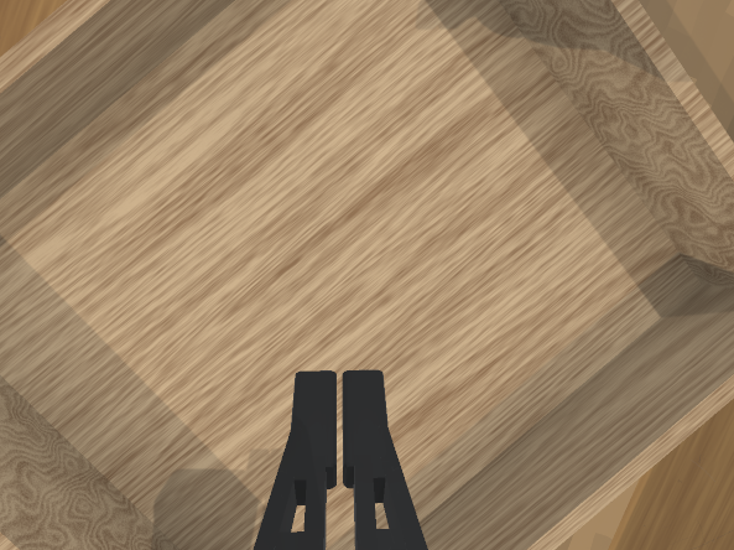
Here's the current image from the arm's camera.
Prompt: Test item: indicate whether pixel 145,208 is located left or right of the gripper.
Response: Relative to my fingers, pixel 145,208 is on my left.

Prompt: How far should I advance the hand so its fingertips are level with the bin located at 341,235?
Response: Moving straight along its axis, the tool tip reaches the level of the bin after 118 millimetres.

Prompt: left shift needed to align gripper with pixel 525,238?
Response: No.

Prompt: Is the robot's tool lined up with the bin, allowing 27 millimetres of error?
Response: No.

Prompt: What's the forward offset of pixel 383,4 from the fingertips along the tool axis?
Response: Projected onto the approach axis, the distance from the fingertips to pixel 383,4 comes to 171 millimetres.

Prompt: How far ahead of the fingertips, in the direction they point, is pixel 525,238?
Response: Moving straight along its axis, the tool tip reaches the level of pixel 525,238 after 120 millimetres.

